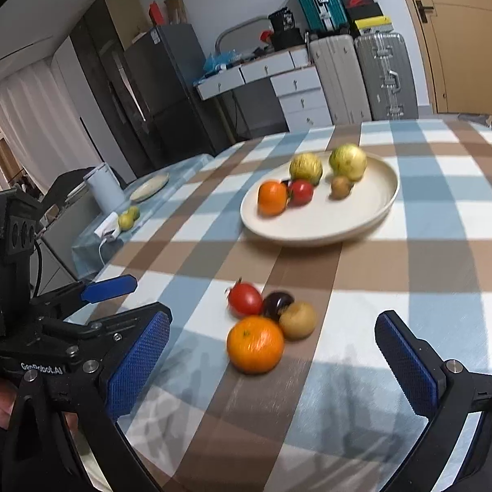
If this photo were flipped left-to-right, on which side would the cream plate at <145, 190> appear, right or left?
Right.
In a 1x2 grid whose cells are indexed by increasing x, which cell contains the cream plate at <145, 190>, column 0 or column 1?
Column 0.
